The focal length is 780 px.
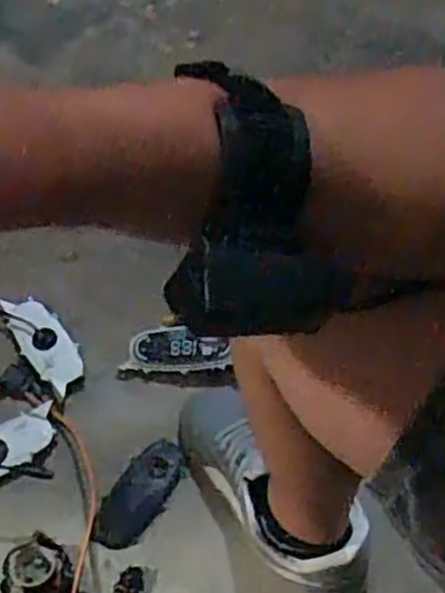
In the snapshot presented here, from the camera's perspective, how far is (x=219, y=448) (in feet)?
2.595

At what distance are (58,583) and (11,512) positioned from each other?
0.095 m

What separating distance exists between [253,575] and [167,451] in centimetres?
16.2

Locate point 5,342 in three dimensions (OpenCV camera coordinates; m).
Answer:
(-0.258, 0.057, 0.927)

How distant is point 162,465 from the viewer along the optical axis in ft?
2.749

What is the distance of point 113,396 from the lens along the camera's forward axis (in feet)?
2.890

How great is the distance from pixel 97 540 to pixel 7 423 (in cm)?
16.9

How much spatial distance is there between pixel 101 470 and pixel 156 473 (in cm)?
6.1

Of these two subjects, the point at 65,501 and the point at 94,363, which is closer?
the point at 65,501

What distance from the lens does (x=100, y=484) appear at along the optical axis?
0.829m

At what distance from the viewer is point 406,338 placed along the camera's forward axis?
0.371 metres

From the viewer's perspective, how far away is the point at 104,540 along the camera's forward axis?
79.9 centimetres

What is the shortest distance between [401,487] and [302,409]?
67 millimetres

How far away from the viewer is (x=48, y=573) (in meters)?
0.770

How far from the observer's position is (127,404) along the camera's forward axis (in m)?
0.877

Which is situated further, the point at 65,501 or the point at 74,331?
the point at 74,331

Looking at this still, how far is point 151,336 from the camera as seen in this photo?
0.905 metres

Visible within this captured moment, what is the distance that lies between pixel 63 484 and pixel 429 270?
58.2 centimetres

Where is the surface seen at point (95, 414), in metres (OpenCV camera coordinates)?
(-0.142, 0.135, 0.869)

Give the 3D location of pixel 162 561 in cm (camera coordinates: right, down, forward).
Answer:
(-6.2, 27.4, 78.4)
